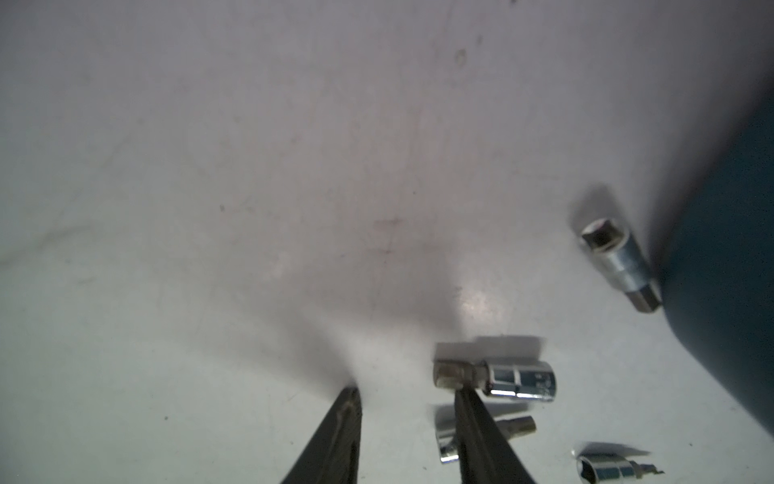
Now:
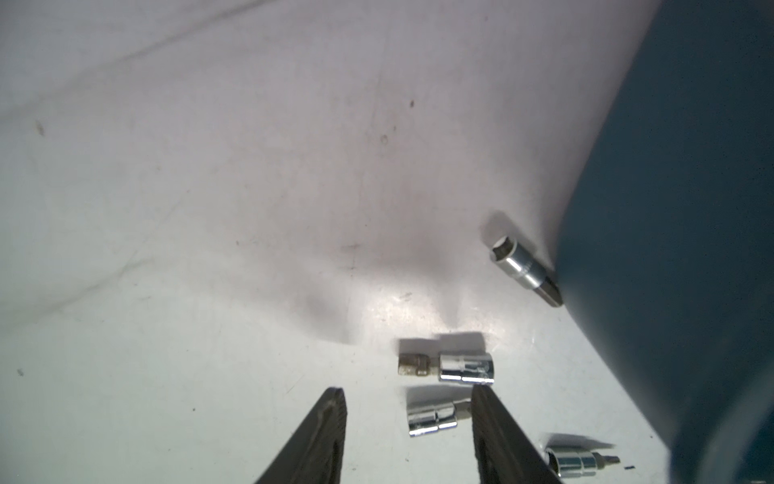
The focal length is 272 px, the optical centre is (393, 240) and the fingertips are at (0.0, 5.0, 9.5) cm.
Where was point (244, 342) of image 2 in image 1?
[232, 341]
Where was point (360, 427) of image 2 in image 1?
[377, 438]
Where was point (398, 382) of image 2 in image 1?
[429, 392]
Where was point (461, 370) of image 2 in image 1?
[516, 385]
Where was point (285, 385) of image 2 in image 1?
[286, 392]
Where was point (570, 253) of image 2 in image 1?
[687, 247]
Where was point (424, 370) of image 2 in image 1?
[468, 383]
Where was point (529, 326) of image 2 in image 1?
[598, 331]
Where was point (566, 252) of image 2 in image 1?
[682, 245]
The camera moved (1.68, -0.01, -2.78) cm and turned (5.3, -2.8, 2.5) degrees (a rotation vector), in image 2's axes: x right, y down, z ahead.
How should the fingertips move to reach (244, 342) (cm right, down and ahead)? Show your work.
Match in image 1: (232, 341)
Lens distortion: small
Corrected for the turn = (232, 341) rotated by (-5.3, 2.8, -2.5) degrees = (249, 374)
Parallax in y = 374 − 342 = 32 px
Pixels from centre = 374 − 240 = 134 px
Depth = (focal length × move down − pixels from centre × move ahead) ÷ parallax = (272 × (-0.01) − 134 × (-2.78)) ÷ 32 = (-2.72 − (-372.52)) ÷ 32 = 369.8 ÷ 32 = 11.6 cm
Right of the camera ≈ -6.4 cm
Down from the camera ≈ 4.1 cm
Offset = (right, down, depth) − fingertips = (-6.4, 4.1, 11.6) − (0.0, 5.0, 9.5) = (-6.4, -0.9, 2.1) cm
If I closed now, would that point be between the fingertips? no
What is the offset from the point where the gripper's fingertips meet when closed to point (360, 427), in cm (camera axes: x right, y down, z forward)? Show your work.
Match in image 1: (377, 438)
Lens distortion: small
Corrected for the turn = (377, 438) rotated by (-5.3, 2.8, -2.5) degrees = (399, 479)
Parallax in y = 479 − 427 = 52 px
Pixels from centre = 479 − 240 = 239 px
Depth = (focal length × move down − pixels from centre × move ahead) ÷ parallax = (272 × (-0.01) − 239 × (-2.78)) ÷ 52 = (-2.72 − (-664.42)) ÷ 52 = 661.7 ÷ 52 = 12.7 cm
Right of the camera ≈ -1.6 cm
Down from the camera ≈ 8.2 cm
Offset = (right, down, depth) − fingertips = (-1.6, 8.2, 12.7) − (0.0, 5.0, 9.5) = (-1.6, 3.2, 3.2) cm
If I closed now, would that point be between the fingertips? no
